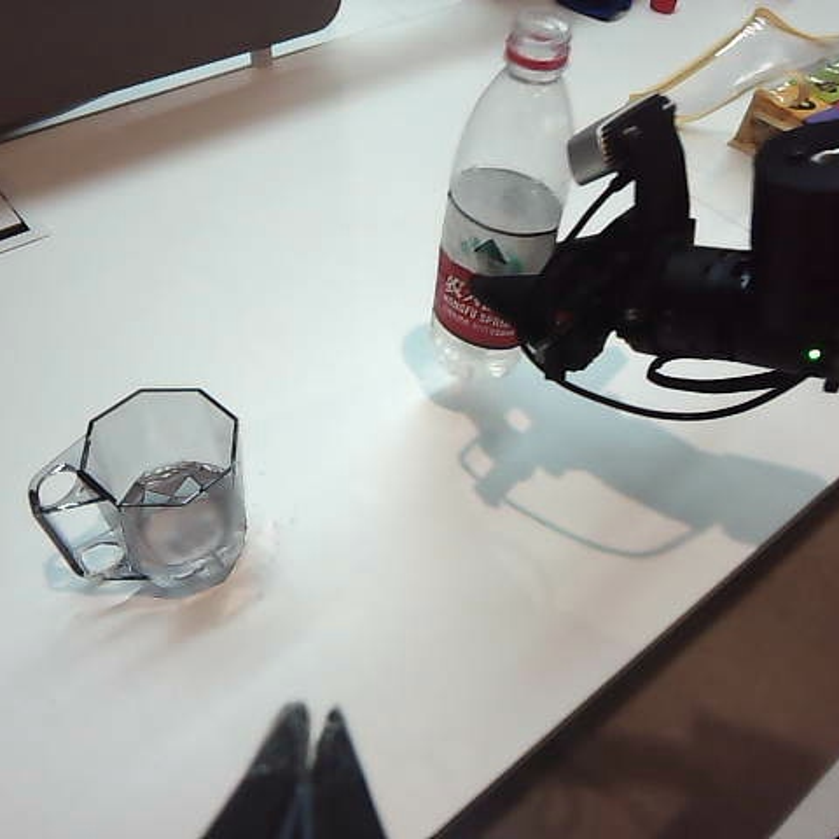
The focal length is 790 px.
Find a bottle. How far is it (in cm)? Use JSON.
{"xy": [511, 179], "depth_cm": 42.9}
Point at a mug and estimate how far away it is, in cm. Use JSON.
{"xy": [180, 532], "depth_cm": 41.1}
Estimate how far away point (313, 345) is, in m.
0.60
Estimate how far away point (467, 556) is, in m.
0.49
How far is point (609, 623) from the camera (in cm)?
46.8
